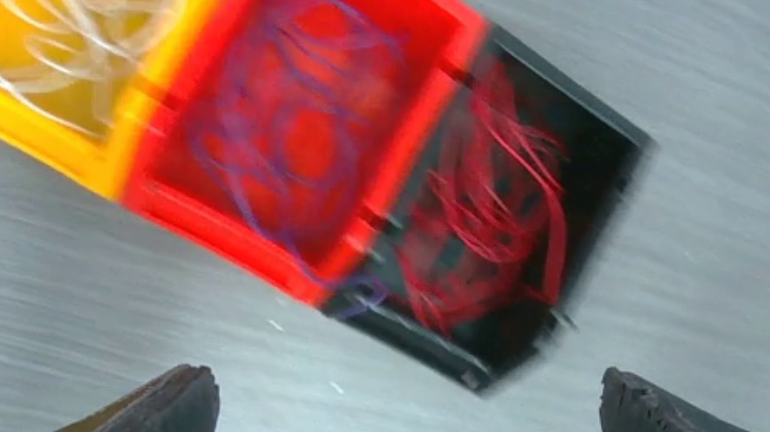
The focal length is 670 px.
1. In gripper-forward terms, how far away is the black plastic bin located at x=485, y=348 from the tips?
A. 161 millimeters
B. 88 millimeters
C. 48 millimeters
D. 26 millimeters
A
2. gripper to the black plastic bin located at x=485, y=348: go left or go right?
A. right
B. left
A
